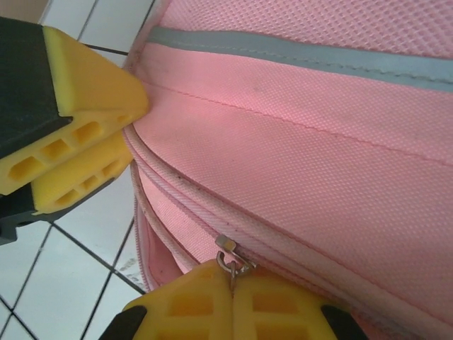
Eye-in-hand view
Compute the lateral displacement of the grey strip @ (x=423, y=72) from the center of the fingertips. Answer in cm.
Maybe 5.0 centimeters to the right.
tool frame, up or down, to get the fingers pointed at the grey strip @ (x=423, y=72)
It's up.
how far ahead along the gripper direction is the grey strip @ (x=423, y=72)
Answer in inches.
About 0.4 inches, forward only.
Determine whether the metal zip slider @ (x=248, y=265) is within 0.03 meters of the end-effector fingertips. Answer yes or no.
Yes.
